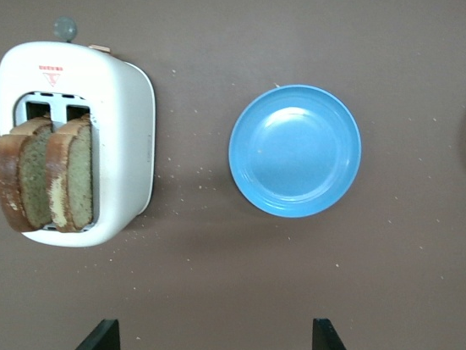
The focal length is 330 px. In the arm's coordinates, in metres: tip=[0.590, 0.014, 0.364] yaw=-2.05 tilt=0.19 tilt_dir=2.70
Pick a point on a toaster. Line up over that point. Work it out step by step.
Toaster: at (124, 138)
Spot straight below the gripper: (229, 176)
Gap right in the picture ≈ -0.113 m
Gap up in the picture ≈ 0.076 m
Picture right, in the arm's axes = (cos(yaw), sin(yaw)) = (cos(-2.05), sin(-2.05)) = (-0.461, -0.887)
Picture up, in the arm's axes = (-sin(yaw), cos(yaw)) = (0.887, -0.461)
Move = gap right × picture right + gap up × picture up = -0.113 × (-0.461, -0.887) + 0.076 × (0.887, -0.461) = (0.120, 0.065) m
Goal = tip + move = (0.590, 0.014) + (0.120, 0.065) = (0.710, 0.079) m
Distance to move = √(0.120² + 0.065²) = 0.136 m
Lined up before the move (within 0.02 m)? 0.136 ≥ 0.02, so no
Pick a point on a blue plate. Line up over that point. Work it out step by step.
Blue plate: at (295, 151)
Spot straight below the gripper: (229, 176)
Gap right in the picture ≈ 0.102 m
Gap up in the picture ≈ 0.040 m
Picture right, in the arm's axes = (cos(yaw), sin(yaw)) = (cos(-2.05), sin(-2.05)) = (-0.461, -0.887)
Picture up, in the arm's axes = (-sin(yaw), cos(yaw)) = (0.887, -0.461)
Move = gap right × picture right + gap up × picture up = 0.102 × (-0.461, -0.887) + 0.040 × (0.887, -0.461) = (-0.012, -0.109) m
Goal = tip + move = (0.590, 0.014) + (-0.012, -0.109) = (0.578, -0.095) m
Distance to move = √((-0.012)² + (-0.109)²) = 0.110 m
Lined up before the move (within 0.02 m)? 0.110 ≥ 0.02, so no
